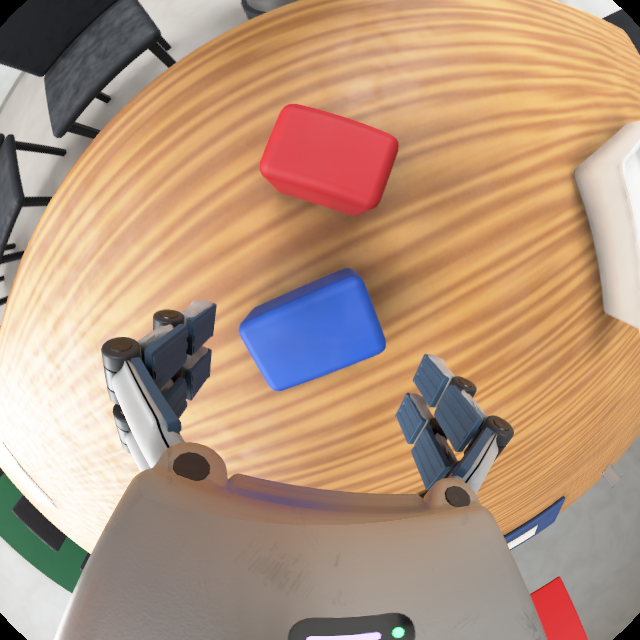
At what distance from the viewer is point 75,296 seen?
8.39 inches

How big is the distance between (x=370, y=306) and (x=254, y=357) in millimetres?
89

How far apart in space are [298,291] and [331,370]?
0.062 meters

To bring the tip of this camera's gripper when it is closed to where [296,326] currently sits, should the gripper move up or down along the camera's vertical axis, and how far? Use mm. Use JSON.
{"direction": "up", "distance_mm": 23}

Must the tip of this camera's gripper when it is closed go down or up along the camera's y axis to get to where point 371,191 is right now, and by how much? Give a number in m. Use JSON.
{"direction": "up", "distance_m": 0.095}

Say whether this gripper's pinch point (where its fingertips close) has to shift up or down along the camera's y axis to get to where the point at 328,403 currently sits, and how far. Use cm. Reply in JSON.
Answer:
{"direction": "down", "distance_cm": 5.7}

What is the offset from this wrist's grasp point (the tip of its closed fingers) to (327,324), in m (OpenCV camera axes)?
(0.008, -0.024, 0.026)

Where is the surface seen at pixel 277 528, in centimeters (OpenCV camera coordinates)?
(-0.7, 3.5, 3.4)

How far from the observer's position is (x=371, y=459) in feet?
0.925

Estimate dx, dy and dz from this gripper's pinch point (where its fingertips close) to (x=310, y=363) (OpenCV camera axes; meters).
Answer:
(-0.004, 0.004, 0.036)

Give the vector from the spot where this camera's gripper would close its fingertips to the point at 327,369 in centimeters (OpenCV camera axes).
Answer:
(0.8, 0.8, 3.8)

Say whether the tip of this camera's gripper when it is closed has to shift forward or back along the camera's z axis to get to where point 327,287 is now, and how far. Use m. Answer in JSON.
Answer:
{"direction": "forward", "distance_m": 0.022}

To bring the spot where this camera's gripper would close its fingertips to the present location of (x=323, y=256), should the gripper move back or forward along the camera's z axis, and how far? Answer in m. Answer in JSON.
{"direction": "forward", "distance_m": 0.061}

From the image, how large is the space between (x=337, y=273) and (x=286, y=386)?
92 mm

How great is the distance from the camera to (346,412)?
10.11 inches

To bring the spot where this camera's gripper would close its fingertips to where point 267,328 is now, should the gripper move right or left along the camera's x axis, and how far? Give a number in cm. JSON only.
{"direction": "left", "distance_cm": 3.2}

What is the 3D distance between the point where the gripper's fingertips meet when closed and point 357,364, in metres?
0.101

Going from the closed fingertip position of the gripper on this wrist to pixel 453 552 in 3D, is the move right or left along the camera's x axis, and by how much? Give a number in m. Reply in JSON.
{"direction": "right", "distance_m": 0.029}

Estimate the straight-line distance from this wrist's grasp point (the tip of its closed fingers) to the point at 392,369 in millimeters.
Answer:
121

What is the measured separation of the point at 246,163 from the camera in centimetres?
18.1
